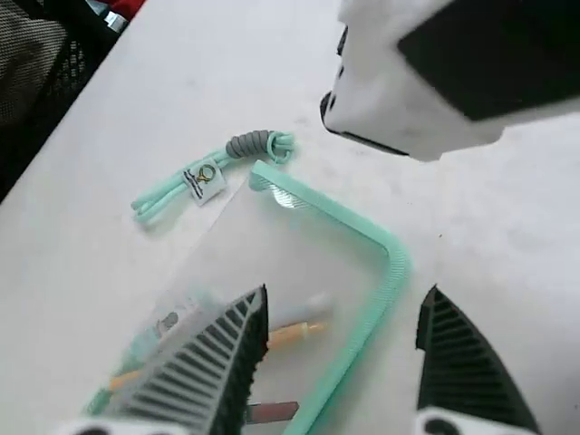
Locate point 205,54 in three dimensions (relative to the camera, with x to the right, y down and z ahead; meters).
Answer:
(-0.085, -0.159, 0.402)

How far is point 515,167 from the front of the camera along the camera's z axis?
248mm

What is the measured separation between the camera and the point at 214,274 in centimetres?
30.2

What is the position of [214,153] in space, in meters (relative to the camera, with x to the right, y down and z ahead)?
(-0.065, -0.053, 0.342)

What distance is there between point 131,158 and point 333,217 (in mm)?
216

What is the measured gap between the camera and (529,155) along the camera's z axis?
247 millimetres

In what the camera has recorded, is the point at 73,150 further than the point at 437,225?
Yes

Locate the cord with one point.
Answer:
[209,177]

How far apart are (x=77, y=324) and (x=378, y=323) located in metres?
0.242

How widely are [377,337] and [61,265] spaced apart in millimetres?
284

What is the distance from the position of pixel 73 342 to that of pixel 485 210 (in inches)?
12.48

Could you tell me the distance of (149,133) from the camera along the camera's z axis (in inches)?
15.32

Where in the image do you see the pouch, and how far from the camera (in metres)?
(299, 263), 0.280 metres

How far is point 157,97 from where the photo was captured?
1.329 feet

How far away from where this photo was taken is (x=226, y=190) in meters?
0.328

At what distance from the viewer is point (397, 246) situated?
0.256 meters

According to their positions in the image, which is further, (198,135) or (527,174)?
(198,135)

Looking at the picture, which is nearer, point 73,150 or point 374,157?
point 374,157

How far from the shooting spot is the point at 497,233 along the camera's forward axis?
0.238 metres
